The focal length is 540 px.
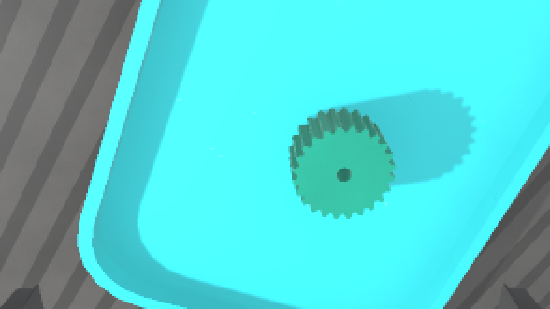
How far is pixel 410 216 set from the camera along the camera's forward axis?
267mm

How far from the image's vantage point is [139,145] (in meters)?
0.24

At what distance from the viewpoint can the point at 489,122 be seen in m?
0.25

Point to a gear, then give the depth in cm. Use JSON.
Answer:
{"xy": [337, 152], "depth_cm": 22.5}

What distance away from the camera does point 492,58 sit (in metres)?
0.23

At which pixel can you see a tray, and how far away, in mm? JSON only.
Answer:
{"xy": [386, 23], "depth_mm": 226}
